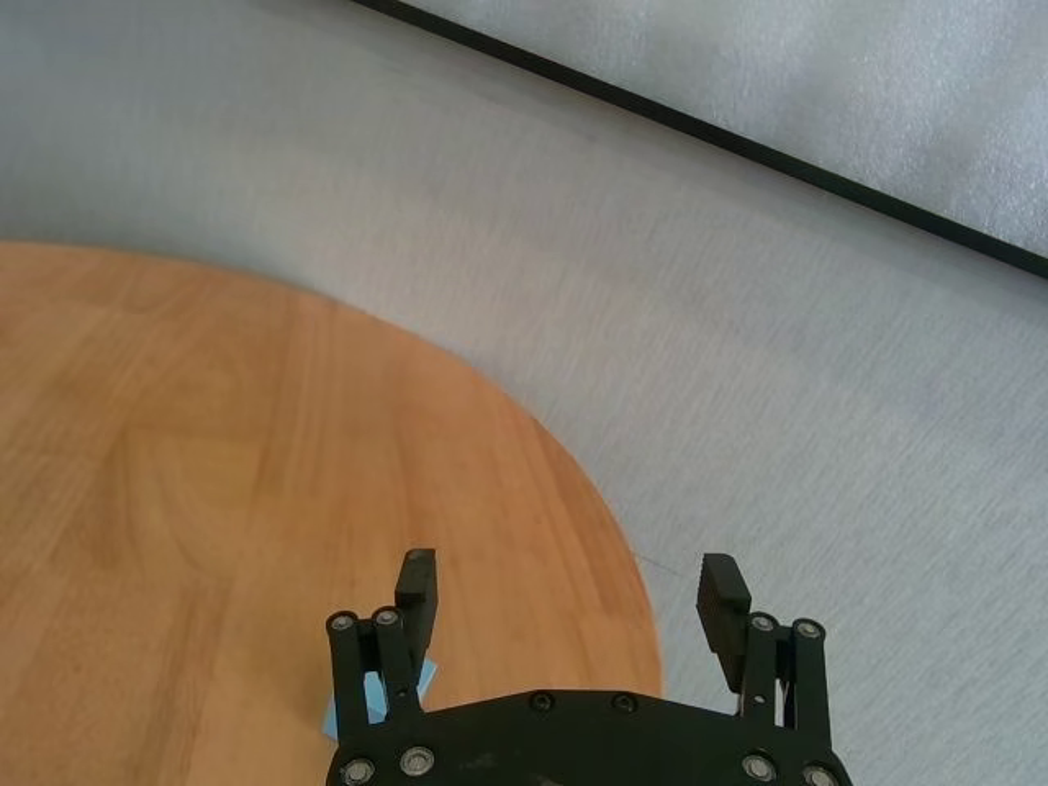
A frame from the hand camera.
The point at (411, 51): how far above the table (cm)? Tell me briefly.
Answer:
Relative to the table, the height of the point at (411, 51) is 22.0 centimetres.
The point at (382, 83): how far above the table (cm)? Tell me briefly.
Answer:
Measured up from the table, the point at (382, 83) is at 19.0 centimetres.
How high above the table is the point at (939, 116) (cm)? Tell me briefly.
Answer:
The point at (939, 116) is 30.0 centimetres above the table.
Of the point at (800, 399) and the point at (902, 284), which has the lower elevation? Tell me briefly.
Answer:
Of the point at (800, 399) and the point at (902, 284), the point at (800, 399) is lower.
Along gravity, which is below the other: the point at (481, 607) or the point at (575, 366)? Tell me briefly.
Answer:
Of the point at (481, 607) and the point at (575, 366), the point at (481, 607) is lower.
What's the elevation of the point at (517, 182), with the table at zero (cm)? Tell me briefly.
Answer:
Relative to the table, the height of the point at (517, 182) is 15.9 centimetres.
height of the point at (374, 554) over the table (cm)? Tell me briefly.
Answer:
The point at (374, 554) is 0.0 centimetres above the table.
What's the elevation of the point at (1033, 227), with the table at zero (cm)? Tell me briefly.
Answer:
Measured up from the table, the point at (1033, 227) is at 26.1 centimetres.
